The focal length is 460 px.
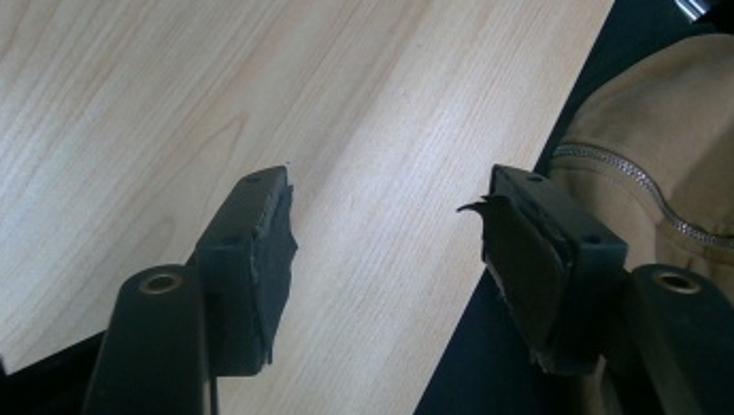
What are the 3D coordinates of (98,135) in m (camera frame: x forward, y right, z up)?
(0.168, -0.100, 0.027)

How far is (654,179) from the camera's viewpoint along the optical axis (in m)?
0.261

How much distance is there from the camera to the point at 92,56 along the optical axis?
0.170 m

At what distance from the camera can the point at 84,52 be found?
169 millimetres

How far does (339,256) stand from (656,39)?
311mm

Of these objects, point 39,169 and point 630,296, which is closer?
point 630,296

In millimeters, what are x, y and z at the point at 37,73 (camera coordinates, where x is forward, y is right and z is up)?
(164, -120, 49)

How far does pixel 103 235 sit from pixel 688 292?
174 mm

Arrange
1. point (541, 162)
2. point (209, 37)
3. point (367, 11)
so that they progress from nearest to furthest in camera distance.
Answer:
1. point (209, 37)
2. point (367, 11)
3. point (541, 162)

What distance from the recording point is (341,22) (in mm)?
199

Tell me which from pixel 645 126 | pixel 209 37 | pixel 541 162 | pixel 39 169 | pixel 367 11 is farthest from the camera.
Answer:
pixel 541 162

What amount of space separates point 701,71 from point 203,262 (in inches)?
13.18

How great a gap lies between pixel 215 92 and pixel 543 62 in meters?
0.156

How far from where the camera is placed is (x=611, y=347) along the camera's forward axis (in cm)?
7.6

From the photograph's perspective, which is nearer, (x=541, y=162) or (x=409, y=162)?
(x=409, y=162)

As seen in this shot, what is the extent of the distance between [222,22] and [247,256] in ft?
0.459

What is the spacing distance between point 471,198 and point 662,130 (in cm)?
14.1

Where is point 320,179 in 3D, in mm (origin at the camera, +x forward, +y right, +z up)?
(191, -19, 11)

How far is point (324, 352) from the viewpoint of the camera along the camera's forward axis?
18.6 cm

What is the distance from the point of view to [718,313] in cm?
6.5

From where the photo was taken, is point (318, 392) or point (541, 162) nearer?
point (318, 392)

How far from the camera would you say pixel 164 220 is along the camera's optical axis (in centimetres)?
17.2

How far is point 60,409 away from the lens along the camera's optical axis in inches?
2.49
